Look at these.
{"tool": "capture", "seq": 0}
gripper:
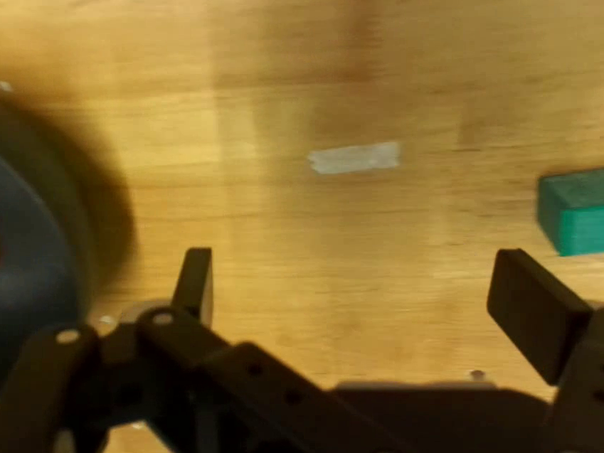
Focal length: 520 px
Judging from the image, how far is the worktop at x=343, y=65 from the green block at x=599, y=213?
12.0 cm.
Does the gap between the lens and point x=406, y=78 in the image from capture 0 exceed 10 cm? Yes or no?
Yes.
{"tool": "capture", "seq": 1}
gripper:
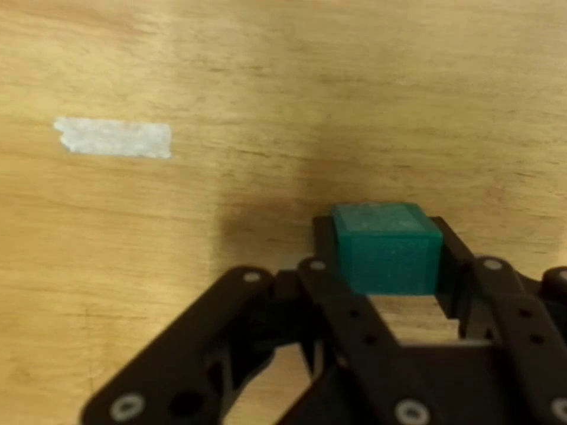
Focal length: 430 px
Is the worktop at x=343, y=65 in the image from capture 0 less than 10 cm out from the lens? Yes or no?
No.
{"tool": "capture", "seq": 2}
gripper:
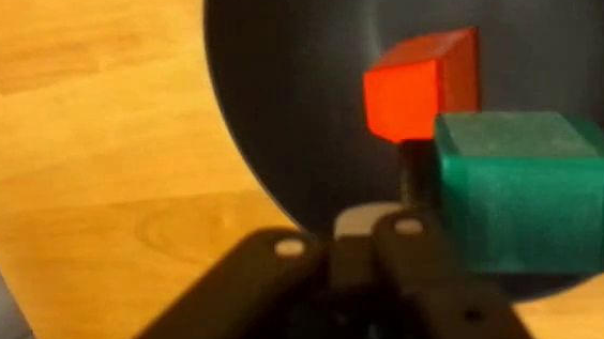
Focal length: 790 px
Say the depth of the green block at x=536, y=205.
14.3 cm.
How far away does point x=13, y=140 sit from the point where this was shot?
49.5 cm.
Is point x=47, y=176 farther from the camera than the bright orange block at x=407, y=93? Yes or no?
Yes.
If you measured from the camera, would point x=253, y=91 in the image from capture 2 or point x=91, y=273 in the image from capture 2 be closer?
Point x=253, y=91 in the image from capture 2.
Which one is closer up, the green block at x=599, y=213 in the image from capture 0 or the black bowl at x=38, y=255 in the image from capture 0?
The green block.
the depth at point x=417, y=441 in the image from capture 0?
8.2 cm.
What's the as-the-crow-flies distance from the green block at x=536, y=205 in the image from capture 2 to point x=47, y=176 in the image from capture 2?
40.3 cm.
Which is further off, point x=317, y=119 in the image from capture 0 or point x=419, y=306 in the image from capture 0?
Point x=419, y=306 in the image from capture 0.
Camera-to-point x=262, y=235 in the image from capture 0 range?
27.6 cm.
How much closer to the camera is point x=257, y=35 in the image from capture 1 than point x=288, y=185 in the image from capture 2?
16.1 cm.
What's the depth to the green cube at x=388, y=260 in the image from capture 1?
14.2 cm.
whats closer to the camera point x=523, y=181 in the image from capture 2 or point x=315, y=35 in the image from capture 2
Point x=523, y=181 in the image from capture 2.
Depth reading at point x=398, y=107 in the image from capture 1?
16.0 cm.
